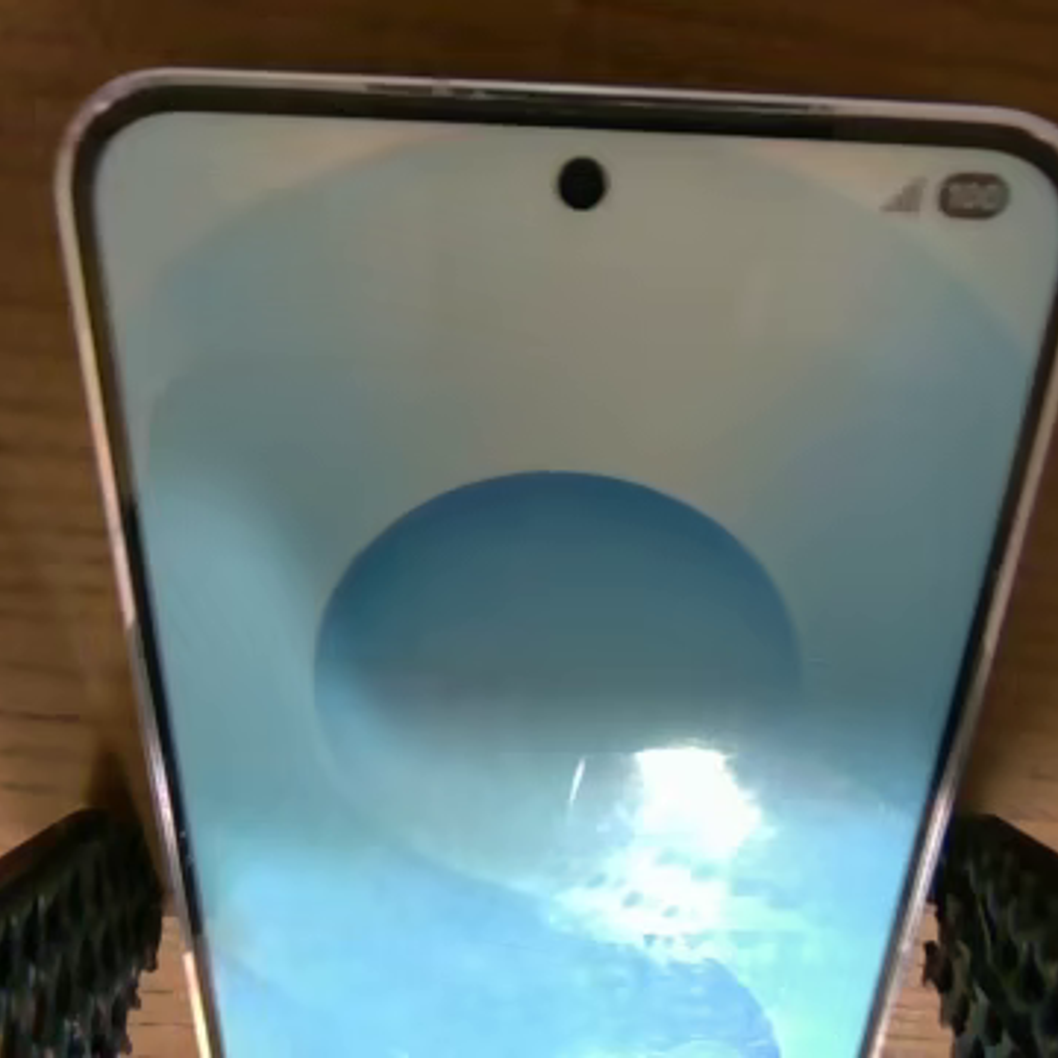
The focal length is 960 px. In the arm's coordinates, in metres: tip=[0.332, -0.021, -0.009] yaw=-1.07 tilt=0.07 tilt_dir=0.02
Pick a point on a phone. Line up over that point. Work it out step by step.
Phone: at (580, 362)
Where the gripper would land: (547, 867)
Offset right in the image ≈ 0.002 m
Offset up in the image ≈ 0.051 m
Image right, in the arm's axes = (cos(yaw), sin(yaw)) = (cos(-1.07), sin(-1.07)) = (0.480, -0.877)
Image up, in the arm's axes = (-sin(yaw), cos(yaw)) = (0.877, 0.480)
Move = offset right · image right + offset up · image up = 0.002 · (0.480, -0.877) + 0.051 · (0.877, 0.480) = (0.046, 0.023) m
Goal = tip + move = (0.332, -0.021) + (0.046, 0.023) = (0.378, 0.002) m
Distance to move = √(0.046² + 0.023²) = 0.051 m
Lined up before the move (within 0.02 m)? 0.051 ≥ 0.02, so no
